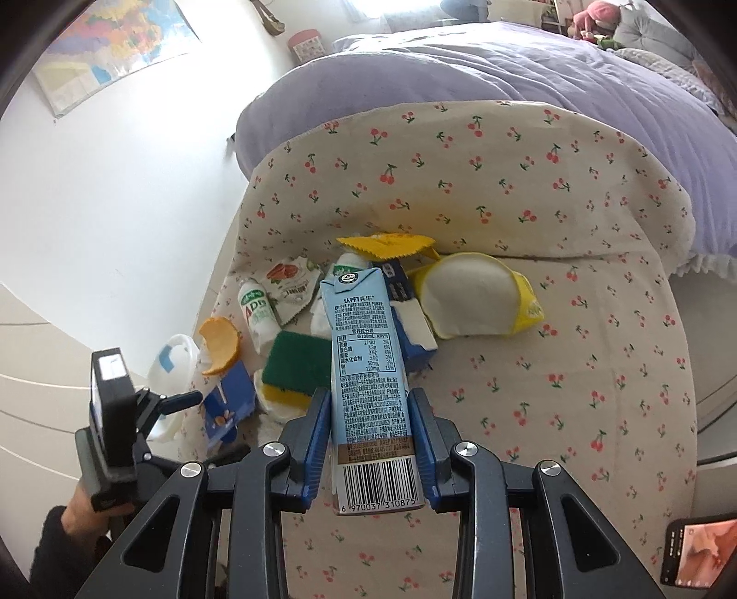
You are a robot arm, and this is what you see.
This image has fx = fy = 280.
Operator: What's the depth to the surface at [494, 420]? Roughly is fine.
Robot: Approximately 8 inches.
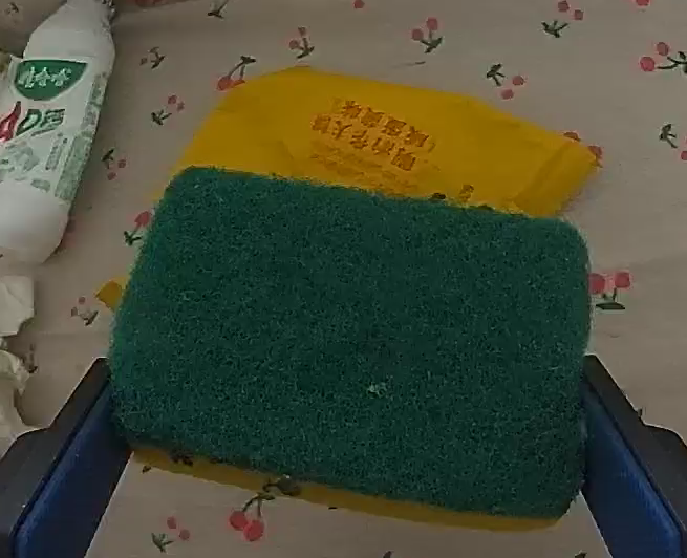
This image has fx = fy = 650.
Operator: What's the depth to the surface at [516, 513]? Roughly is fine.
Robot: Approximately 4 inches.
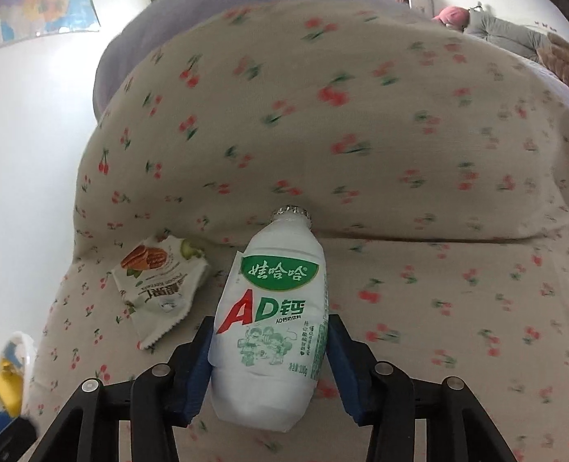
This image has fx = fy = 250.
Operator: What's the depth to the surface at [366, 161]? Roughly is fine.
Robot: Approximately 5 inches.
